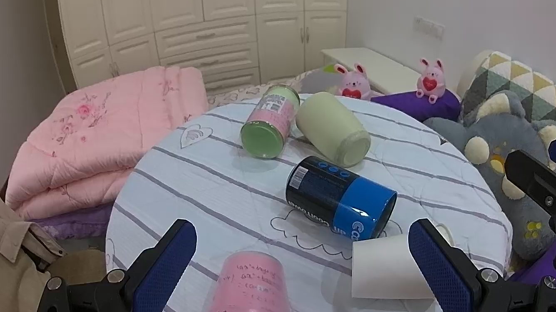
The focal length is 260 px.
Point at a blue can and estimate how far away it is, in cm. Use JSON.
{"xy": [356, 207], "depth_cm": 23.3}
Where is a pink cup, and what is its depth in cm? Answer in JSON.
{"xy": [249, 310], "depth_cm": 14.7}
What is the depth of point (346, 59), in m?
1.570
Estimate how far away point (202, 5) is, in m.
1.568
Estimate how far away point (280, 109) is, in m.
0.380
